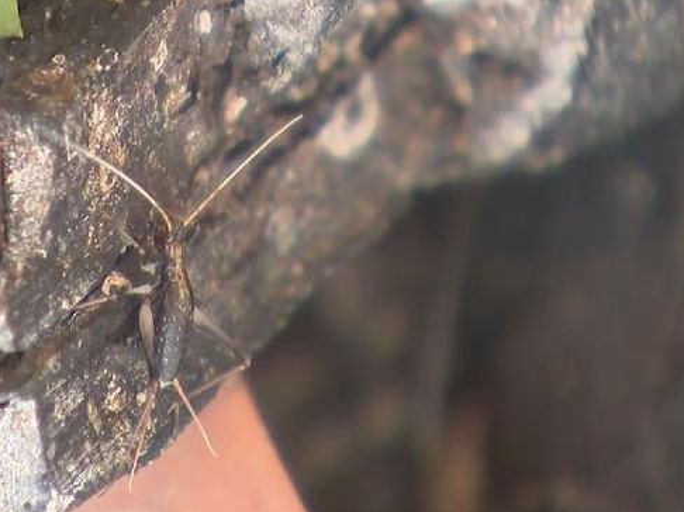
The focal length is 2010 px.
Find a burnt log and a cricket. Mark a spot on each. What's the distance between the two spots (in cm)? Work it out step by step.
Burnt log: pixel (331, 23), depth ~ 11.8 cm
Cricket: pixel (171, 294), depth ~ 11.8 cm
Difference in the image plane ~ 1.8 cm
Depth difference = 11.8 - 11.8 = 0.0 cm
Straight-line distance = sqrt(difference in the image plane**2 + depth difference**2) = sqrt(1.8**2 + 0.0**2) = 1.8 cm
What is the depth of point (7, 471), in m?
0.113
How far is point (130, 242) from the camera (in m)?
0.114
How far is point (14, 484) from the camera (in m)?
0.114
